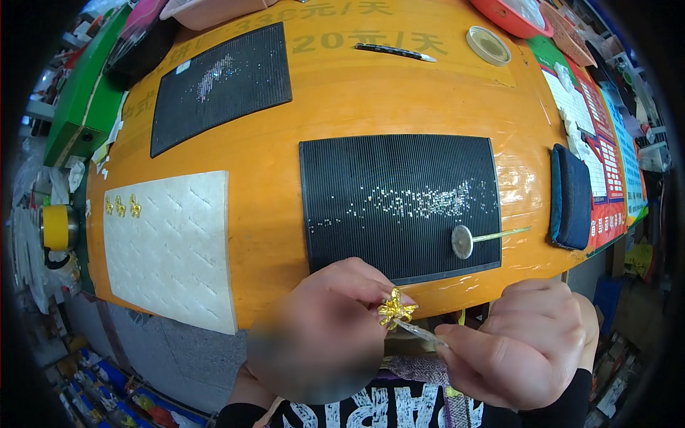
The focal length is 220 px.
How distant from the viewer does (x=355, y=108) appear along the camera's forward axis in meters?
0.192

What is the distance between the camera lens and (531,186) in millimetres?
189

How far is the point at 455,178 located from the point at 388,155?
0.227 feet

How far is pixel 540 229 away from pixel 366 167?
234 mm

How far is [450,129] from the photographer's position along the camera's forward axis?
191mm

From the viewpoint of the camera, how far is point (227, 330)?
189mm

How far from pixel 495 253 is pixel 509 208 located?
2.15 inches

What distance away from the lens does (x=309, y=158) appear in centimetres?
19.0

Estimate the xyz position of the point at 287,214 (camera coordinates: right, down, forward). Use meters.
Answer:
(-0.049, -0.008, 0.196)

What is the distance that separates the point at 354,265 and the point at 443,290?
116 millimetres

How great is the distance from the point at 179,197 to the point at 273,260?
125 mm

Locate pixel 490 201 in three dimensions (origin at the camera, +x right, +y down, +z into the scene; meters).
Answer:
(0.151, -0.023, 0.187)

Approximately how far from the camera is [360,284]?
12.1cm

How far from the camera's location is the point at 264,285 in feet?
0.646

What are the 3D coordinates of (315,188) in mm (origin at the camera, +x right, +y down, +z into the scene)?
(-24, -31, 190)

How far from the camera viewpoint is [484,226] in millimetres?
188

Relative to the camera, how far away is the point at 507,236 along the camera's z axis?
194 millimetres

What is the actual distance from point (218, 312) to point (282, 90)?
0.237 metres
